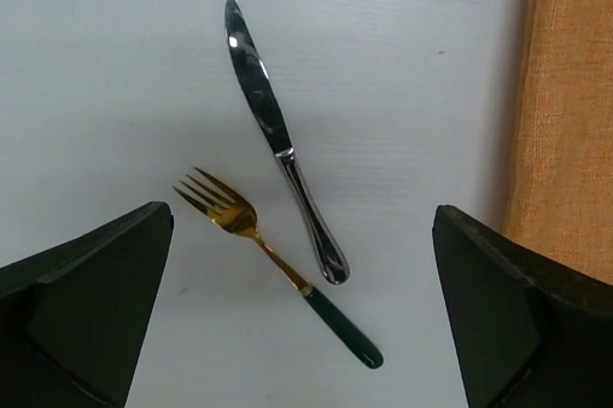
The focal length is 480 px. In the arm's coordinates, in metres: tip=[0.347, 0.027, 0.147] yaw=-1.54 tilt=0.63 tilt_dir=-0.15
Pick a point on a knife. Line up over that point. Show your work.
Knife: at (249, 69)
Spot straight below the gripper: (280, 129)
Offset right in the image: about -0.016 m
Offset up in the image: about 0.036 m
Image right, in the arm's axes = (cos(yaw), sin(yaw)) = (cos(-1.54), sin(-1.54)) = (0.031, -1.000)
Image up, in the arm's axes = (-sin(yaw), cos(yaw)) = (1.000, 0.031)
Move = offset right * image right + offset up * image up = -0.016 * (0.031, -1.000) + 0.036 * (1.000, 0.031) = (0.036, 0.017) m
New position = tip + move = (0.347, 0.027) + (0.036, 0.017) = (0.383, 0.044) m
Length of the move = sqrt(0.036^2 + 0.017^2) = 0.040 m
Lined up before moving (within 0.02 m)? 0.040 >= 0.02, so no
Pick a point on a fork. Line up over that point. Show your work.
Fork: at (211, 198)
Spot straight below the gripper: (280, 129)
Offset right in the image: about -0.042 m
Offset up in the image: about -0.041 m
Image right, in the arm's axes = (cos(yaw), sin(yaw)) = (cos(-1.54), sin(-1.54)) = (0.031, -1.000)
Image up, in the arm's axes = (-sin(yaw), cos(yaw)) = (1.000, 0.031)
Move = offset right * image right + offset up * image up = -0.042 * (0.031, -1.000) + (-0.041) * (1.000, 0.031) = (-0.042, 0.041) m
New position = tip + move = (0.347, 0.027) + (-0.042, 0.041) = (0.305, 0.068) m
Length of the move = sqrt((-0.042)^2 + 0.041^2) = 0.059 m
Lined up before moving (within 0.02 m)? 0.059 >= 0.02, so no
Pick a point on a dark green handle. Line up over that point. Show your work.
Dark green handle: at (340, 325)
Spot straight below the gripper: (280, 129)
Offset right in the image: about 0.038 m
Offset up in the image: about -0.135 m
Image right, in the arm's axes = (cos(yaw), sin(yaw)) = (cos(-1.54), sin(-1.54)) = (0.031, -1.000)
Image up, in the arm's axes = (-sin(yaw), cos(yaw)) = (1.000, 0.031)
Move = offset right * image right + offset up * image up = 0.038 * (0.031, -1.000) + (-0.135) * (1.000, 0.031) = (-0.134, -0.042) m
New position = tip + move = (0.347, 0.027) + (-0.134, -0.042) = (0.213, -0.015) m
Length of the move = sqrt((-0.134)^2 + (-0.042)^2) = 0.140 m
Lined up before moving (within 0.02 m)? 0.140 >= 0.02, so no
